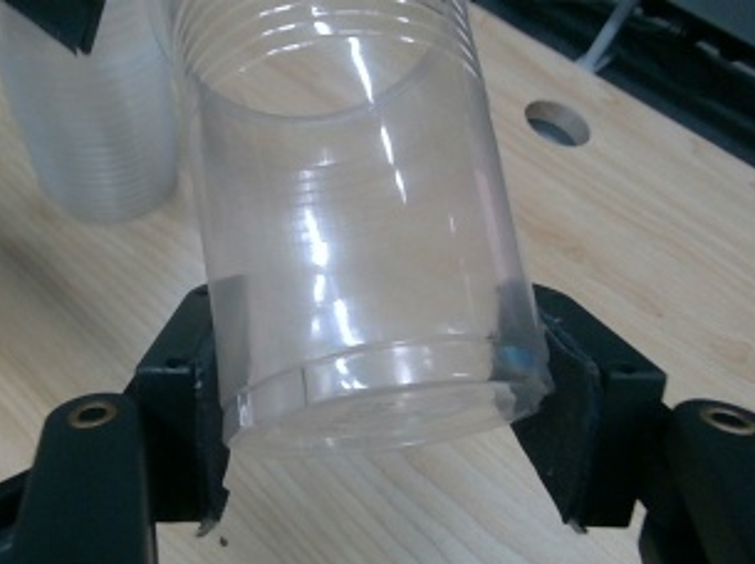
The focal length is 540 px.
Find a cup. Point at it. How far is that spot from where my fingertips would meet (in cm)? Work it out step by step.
Where the fingertips would meet: at (361, 327), depth ≈ 11.2 cm
Cup: at (382, 345), depth ≈ 6.5 cm
Ahead = object depth - fingertip depth = 6.5 - 11.2 = -4.7 cm
Right of the fingertips ≈ -0.1 cm
Down from the fingertips ≈ -0.1 cm
Straight-line distance = √(ahead² + right² + down²) = √((-4.7)² + (-0.1)² + (-0.1)²) = 4.7 cm
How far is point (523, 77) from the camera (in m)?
0.411
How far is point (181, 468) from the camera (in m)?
0.072
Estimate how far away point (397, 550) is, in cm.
21.2
